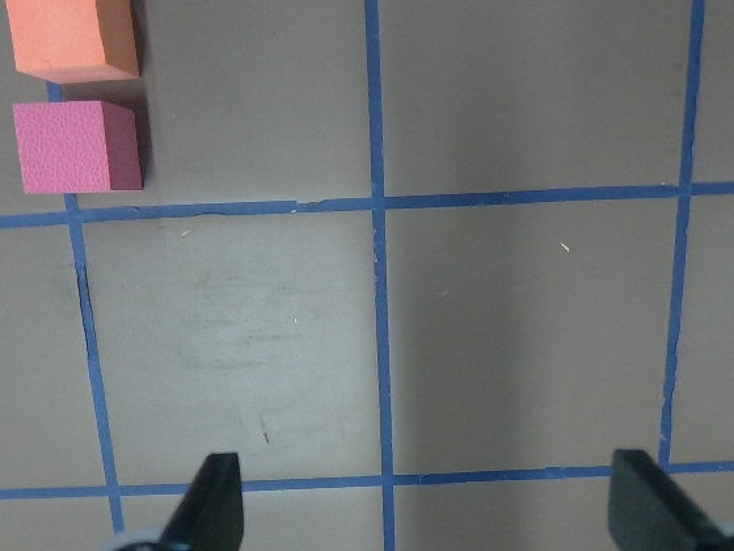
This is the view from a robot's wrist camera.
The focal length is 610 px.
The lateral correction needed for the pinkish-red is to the left.
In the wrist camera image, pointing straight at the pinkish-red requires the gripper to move up.
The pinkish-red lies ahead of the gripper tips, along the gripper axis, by 27.5 cm.
